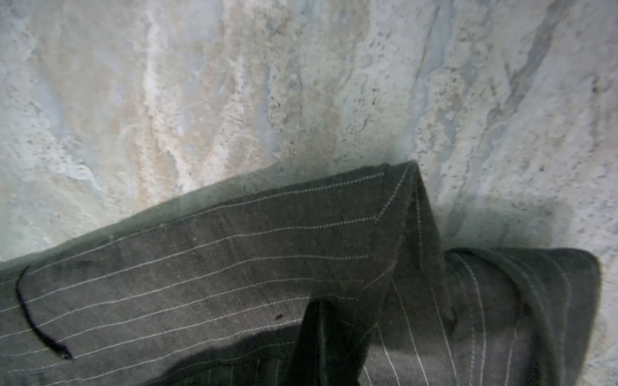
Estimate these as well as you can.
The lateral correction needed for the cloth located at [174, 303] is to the left.
